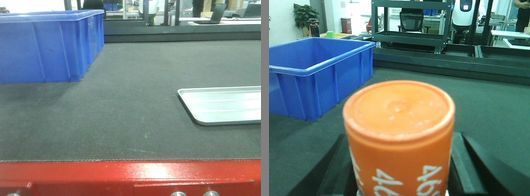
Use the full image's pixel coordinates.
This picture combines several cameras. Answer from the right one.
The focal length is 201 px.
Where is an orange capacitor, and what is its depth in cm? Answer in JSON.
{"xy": [398, 110], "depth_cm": 7.9}
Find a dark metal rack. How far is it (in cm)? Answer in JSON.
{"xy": [411, 39], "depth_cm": 181.5}
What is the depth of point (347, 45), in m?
0.991
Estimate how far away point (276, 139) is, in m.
0.556
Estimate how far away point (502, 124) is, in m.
0.649
